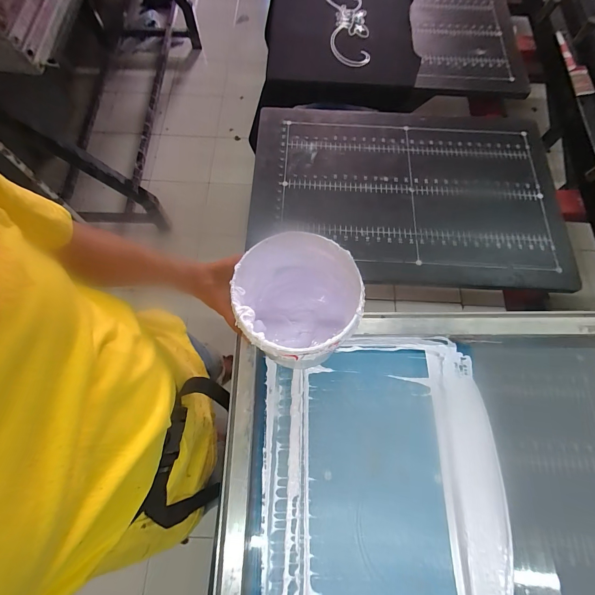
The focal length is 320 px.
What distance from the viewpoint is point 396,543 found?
1.371 ft

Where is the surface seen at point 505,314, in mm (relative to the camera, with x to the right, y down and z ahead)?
(312, 26, 483)

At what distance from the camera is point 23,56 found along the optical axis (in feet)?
2.045

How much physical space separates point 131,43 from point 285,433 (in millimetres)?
2339

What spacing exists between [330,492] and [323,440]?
6.6 cm

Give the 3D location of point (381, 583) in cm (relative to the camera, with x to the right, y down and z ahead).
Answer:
(10.5, 35.8, 40.4)

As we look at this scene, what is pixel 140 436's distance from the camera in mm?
307

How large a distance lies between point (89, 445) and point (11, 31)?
791mm

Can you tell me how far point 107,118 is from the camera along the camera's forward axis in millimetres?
1649

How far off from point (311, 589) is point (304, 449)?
16.1cm

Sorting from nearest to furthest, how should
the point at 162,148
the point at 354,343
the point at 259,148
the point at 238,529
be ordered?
the point at 238,529 → the point at 354,343 → the point at 259,148 → the point at 162,148

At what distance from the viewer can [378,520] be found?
1.403ft

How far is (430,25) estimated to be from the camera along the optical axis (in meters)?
0.760

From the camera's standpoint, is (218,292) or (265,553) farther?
(265,553)

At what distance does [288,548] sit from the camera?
16.75 inches

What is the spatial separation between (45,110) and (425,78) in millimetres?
1606

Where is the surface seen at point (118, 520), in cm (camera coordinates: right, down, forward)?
(-16.1, 20.0, 28.9)

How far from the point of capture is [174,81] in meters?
1.778

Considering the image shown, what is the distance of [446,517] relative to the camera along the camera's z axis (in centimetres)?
42.3

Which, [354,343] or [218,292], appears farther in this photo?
[354,343]

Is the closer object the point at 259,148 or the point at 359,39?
the point at 259,148

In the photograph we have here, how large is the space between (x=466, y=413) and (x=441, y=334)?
0.119m

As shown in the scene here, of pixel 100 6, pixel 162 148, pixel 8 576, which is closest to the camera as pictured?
pixel 8 576
